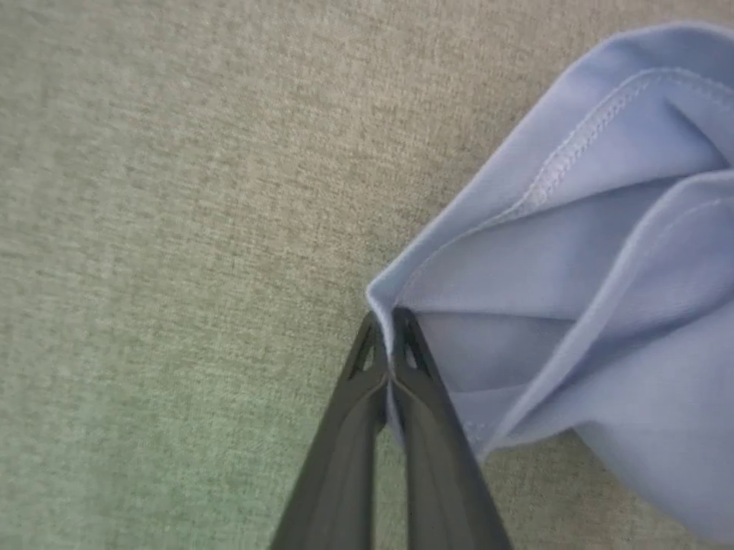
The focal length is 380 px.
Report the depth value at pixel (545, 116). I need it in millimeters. 99 mm.
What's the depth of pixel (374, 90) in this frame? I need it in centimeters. 10.2 cm.
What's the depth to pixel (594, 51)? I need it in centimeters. 9.9 cm.
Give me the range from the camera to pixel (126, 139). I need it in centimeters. 9.8 cm.
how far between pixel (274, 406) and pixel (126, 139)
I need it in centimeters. 7.7 cm.
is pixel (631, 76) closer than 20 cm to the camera Yes.
